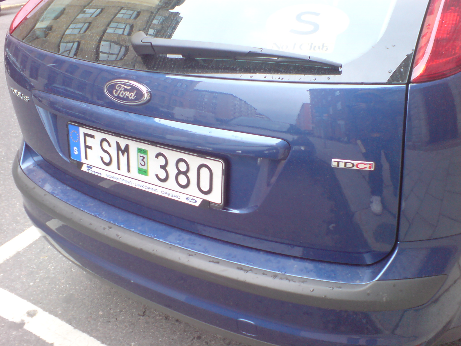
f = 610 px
the depth at the ford oval badge located at (x=127, y=92) (m)? Answer in JSON. Answer: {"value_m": 1.5}
So how far away from us is the license plate located at (x=148, y=165) in this picture (m)? Answer in JSON. Answer: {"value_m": 1.6}
Can you measure the license plate located at (x=148, y=165) to the tdci badge located at (x=352, y=164) (m)? Answer in JSON. Answer: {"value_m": 0.5}
Estimate the distance that separates the ford oval badge located at (x=127, y=92) and the rear wiper blade located at (x=220, y=51). [m] Answer in JSON. Answer: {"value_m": 0.3}
